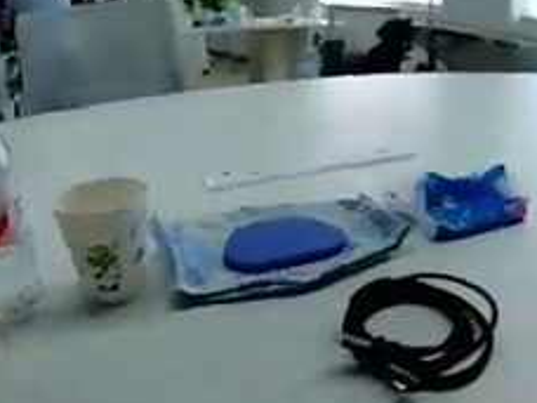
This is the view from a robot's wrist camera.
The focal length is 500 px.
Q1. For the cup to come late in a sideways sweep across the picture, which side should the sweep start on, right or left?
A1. right

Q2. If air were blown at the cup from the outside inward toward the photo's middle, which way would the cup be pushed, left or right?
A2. right

